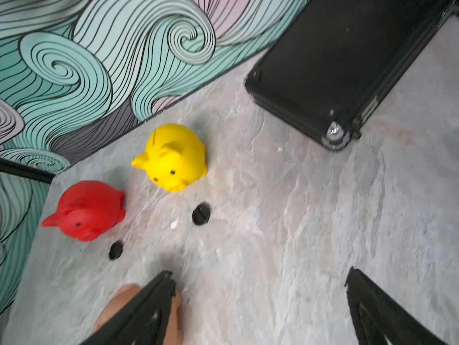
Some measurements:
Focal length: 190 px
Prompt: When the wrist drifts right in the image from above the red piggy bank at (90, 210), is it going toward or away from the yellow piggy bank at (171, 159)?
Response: toward

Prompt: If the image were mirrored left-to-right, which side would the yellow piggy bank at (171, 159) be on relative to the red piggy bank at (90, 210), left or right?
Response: left

